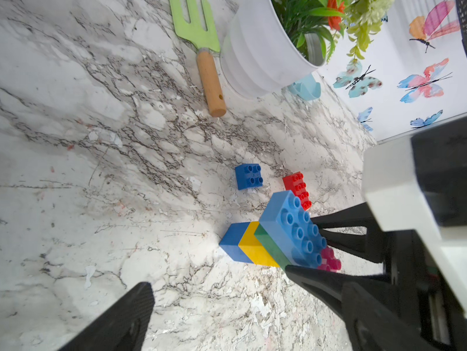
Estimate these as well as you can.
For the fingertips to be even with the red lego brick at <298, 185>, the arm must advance 232 mm.
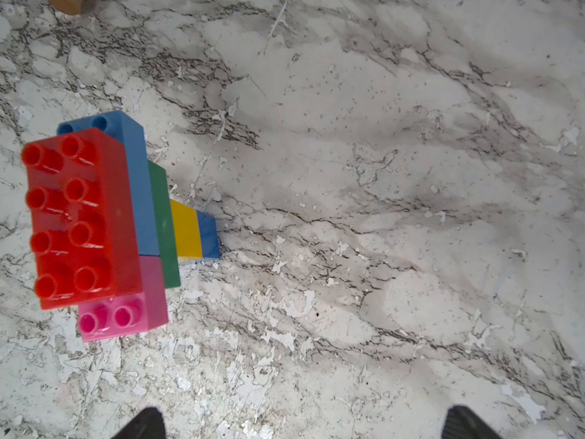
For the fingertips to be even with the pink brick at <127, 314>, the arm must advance 51 mm.
